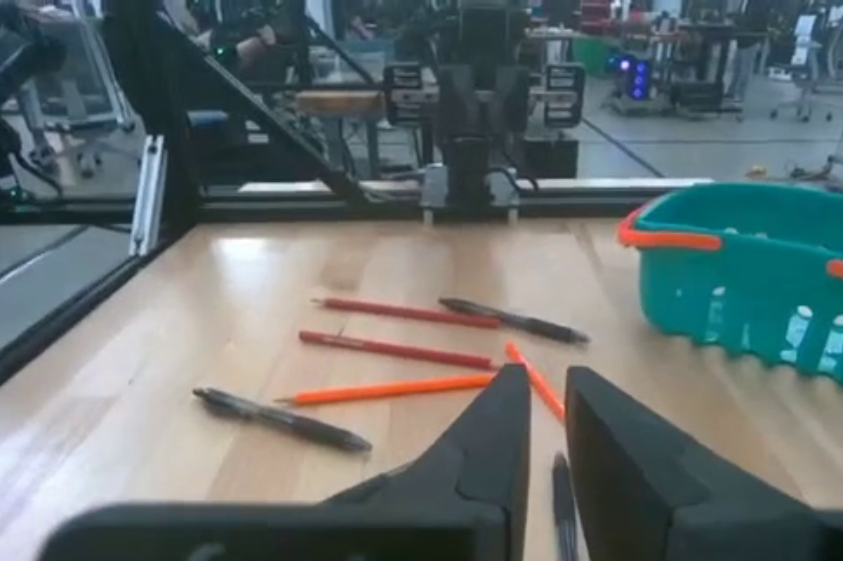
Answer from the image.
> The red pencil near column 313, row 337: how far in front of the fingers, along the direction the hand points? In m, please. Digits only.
0.323
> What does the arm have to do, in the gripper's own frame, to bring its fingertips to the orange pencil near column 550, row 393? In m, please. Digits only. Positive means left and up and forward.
[-0.029, -0.134, 0.249]
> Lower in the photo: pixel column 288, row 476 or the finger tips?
Pixel column 288, row 476.
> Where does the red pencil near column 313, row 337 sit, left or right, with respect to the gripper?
left
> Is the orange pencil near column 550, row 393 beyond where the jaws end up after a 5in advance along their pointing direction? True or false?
True.
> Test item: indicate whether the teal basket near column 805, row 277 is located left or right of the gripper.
right
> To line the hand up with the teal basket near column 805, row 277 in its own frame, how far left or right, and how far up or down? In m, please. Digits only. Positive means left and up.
[-0.196, -0.054]
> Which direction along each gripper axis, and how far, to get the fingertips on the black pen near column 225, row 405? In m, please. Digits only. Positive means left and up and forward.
[0.187, -0.135, 0.232]
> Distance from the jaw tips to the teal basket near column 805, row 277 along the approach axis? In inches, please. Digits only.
10.2
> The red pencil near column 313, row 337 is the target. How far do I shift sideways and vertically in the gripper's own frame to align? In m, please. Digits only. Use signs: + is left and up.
[0.153, -0.125]
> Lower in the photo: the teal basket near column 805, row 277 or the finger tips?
The finger tips.
